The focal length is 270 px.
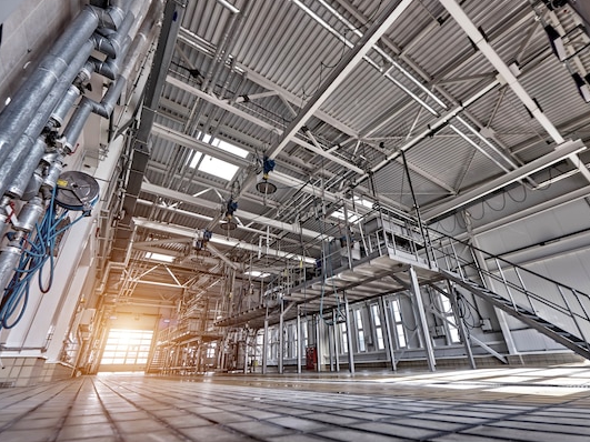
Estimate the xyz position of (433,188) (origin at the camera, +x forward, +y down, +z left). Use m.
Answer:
(10.74, -1.31, -5.60)

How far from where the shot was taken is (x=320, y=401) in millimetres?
1841

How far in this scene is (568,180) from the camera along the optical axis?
28.6 feet

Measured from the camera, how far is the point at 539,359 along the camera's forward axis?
763cm

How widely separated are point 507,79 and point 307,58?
426 centimetres

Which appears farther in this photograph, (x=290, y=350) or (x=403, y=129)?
(x=290, y=350)

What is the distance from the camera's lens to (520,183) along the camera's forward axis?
31.1ft

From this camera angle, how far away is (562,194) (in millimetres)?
8651

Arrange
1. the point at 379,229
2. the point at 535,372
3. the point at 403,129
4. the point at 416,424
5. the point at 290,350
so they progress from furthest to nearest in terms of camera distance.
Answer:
1. the point at 290,350
2. the point at 403,129
3. the point at 379,229
4. the point at 535,372
5. the point at 416,424

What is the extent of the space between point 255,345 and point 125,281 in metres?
8.94

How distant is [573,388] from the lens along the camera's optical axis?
1986 mm

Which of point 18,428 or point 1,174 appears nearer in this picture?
point 18,428

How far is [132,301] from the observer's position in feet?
74.6

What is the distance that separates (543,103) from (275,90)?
7.70m

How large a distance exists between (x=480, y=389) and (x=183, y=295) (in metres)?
19.5

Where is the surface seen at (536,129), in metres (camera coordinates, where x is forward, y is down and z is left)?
(8.07, -2.80, -7.38)

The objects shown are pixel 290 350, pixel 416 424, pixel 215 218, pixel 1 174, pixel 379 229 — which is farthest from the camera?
pixel 290 350

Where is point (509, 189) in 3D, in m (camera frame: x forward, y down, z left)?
(10.04, -1.20, -8.16)

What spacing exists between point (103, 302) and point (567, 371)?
22006 mm

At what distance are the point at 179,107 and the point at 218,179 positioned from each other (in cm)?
288

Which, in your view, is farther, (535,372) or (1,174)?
(535,372)

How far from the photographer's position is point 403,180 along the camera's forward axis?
33.3 feet

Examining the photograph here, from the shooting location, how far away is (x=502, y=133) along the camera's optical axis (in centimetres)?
789
